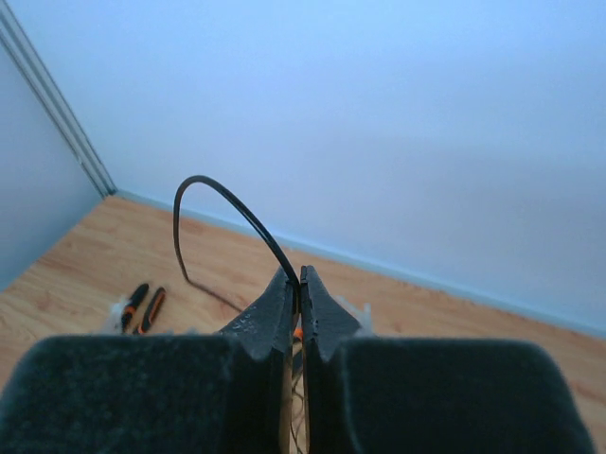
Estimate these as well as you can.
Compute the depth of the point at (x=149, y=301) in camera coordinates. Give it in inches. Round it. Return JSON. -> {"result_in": 25}
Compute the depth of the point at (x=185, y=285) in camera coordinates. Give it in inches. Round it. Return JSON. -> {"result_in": 26}
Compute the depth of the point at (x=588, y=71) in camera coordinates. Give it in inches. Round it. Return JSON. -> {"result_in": 13}
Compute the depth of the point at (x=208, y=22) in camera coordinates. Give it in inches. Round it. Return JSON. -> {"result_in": 18}
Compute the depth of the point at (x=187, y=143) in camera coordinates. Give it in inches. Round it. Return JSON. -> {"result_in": 26}
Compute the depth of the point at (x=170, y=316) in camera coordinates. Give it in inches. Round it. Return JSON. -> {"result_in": 24}
